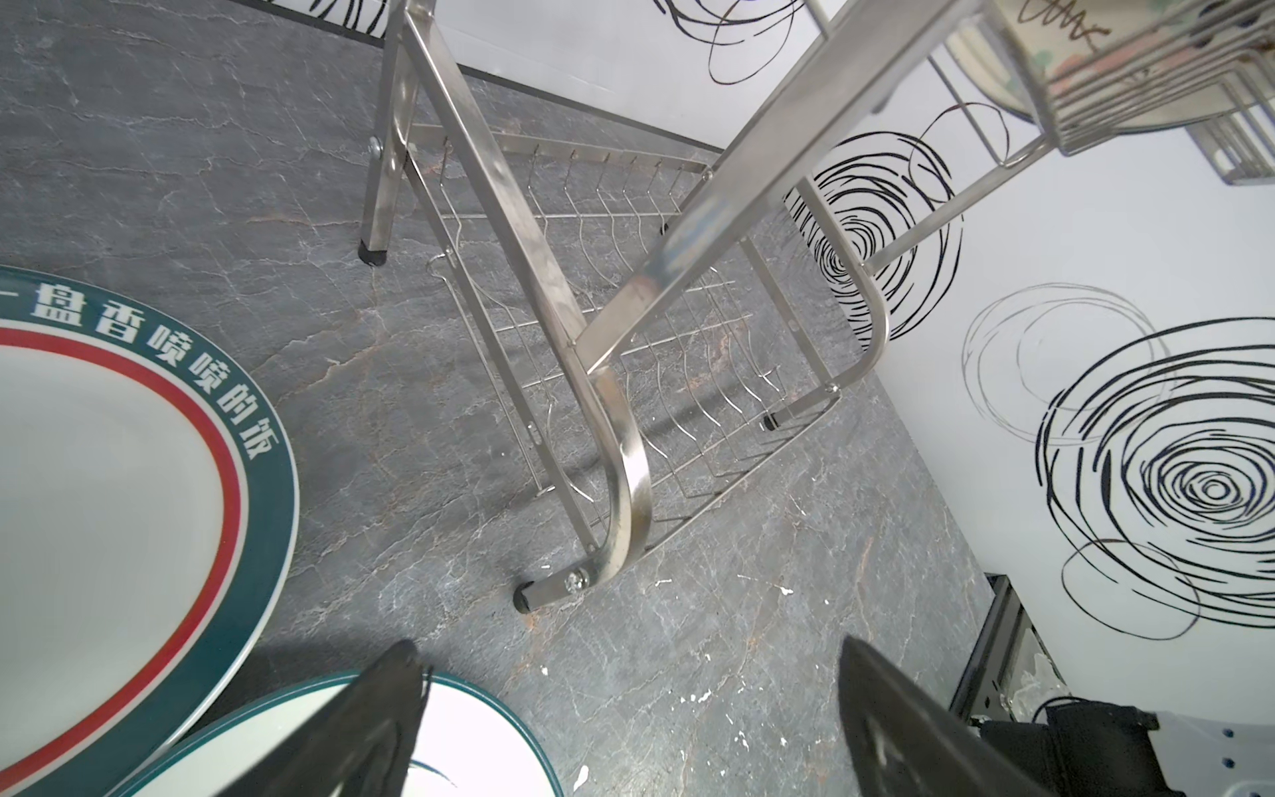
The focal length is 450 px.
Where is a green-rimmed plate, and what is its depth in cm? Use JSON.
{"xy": [148, 471], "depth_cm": 18.8}
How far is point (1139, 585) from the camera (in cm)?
56.2
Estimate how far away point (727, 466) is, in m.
0.41
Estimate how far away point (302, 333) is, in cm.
25.0
